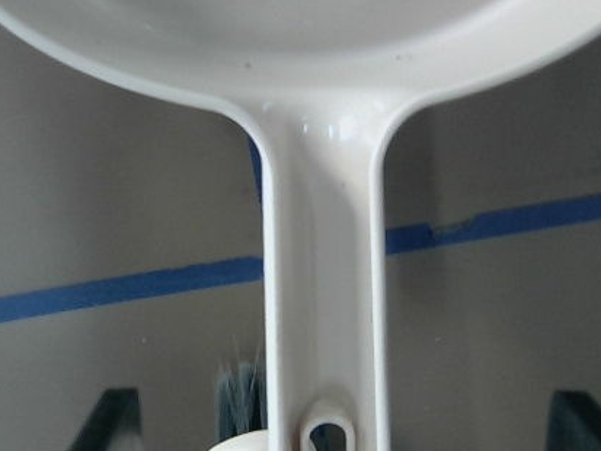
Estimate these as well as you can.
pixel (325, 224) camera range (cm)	19.6
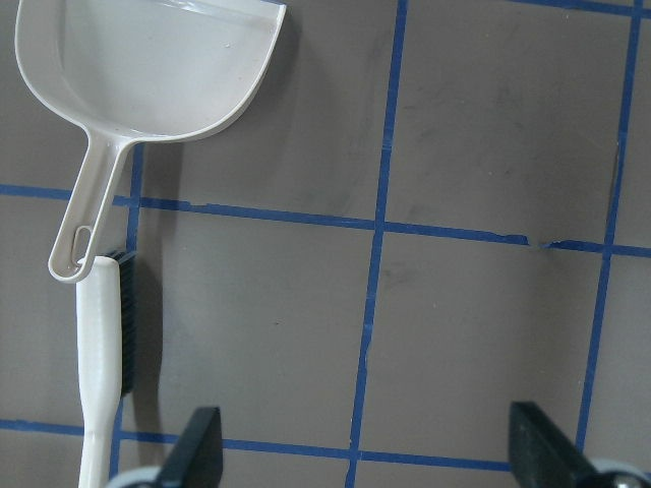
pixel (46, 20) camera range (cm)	44.5
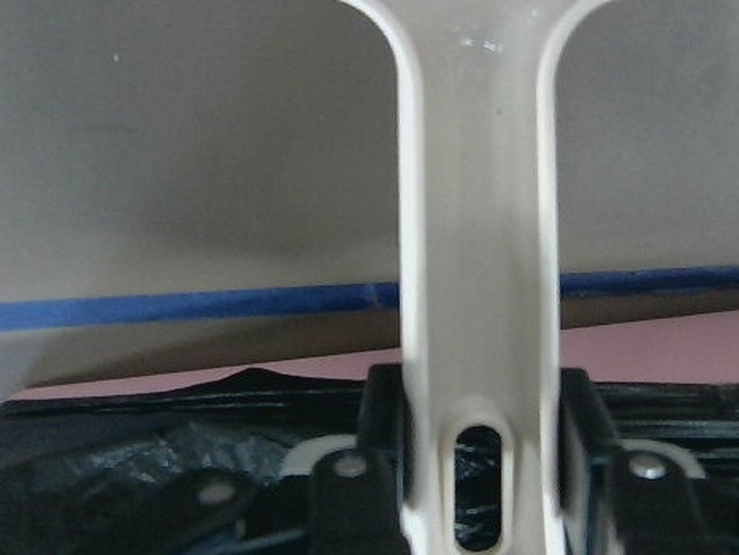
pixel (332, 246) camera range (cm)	22.6
